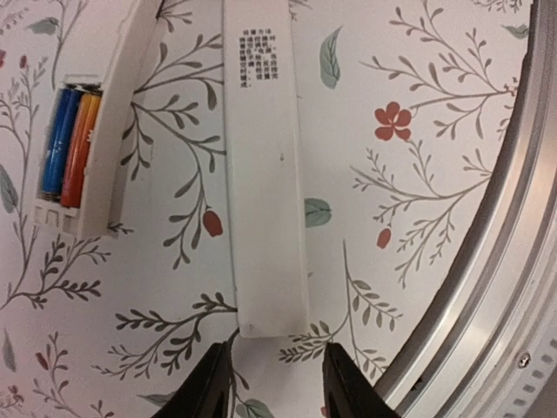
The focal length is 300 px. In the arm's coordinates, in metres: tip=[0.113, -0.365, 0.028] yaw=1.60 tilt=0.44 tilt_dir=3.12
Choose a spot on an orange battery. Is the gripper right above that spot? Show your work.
Orange battery: pixel (74, 176)
Going straight down, the gripper lands at: (275, 331)
Offset right in the picture ≈ -0.074 m
Offset up in the picture ≈ 0.063 m
Picture right, in the arm's axes = (cos(yaw), sin(yaw)) = (cos(1.60), sin(1.60)) = (-0.029, 1.000)
Picture up, in the arm's axes = (-sin(yaw), cos(yaw)) = (-1.000, -0.029)
Move = offset right × picture right + offset up × picture up = -0.074 × (-0.029, 1.000) + 0.063 × (-1.000, -0.029) = (-0.061, -0.076) m
Goal = tip + move = (0.113, -0.365) + (-0.061, -0.076) = (0.052, -0.441) m
Distance to move = √((-0.061)² + (-0.076)²) = 0.097 m
Lined up (within 0.02 m)? 0.097 ≥ 0.02, so no
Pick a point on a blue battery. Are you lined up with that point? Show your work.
Blue battery: pixel (66, 113)
Going straight down, the gripper lands at: (275, 331)
Offset right in the picture ≈ -0.081 m
Offset up in the picture ≈ 0.088 m
Picture right, in the arm's axes = (cos(yaw), sin(yaw)) = (cos(1.60), sin(1.60)) = (-0.029, 1.000)
Picture up, in the arm's axes = (-sin(yaw), cos(yaw)) = (-1.000, -0.029)
Move = offset right × picture right + offset up × picture up = -0.081 × (-0.029, 1.000) + 0.088 × (-1.000, -0.029) = (-0.086, -0.084) m
Goal = tip + move = (0.113, -0.365) + (-0.086, -0.084) = (0.027, -0.449) m
Distance to move = √((-0.086)² + (-0.084)²) = 0.120 m
Lined up (within 0.02 m)? 0.120 ≥ 0.02, so no
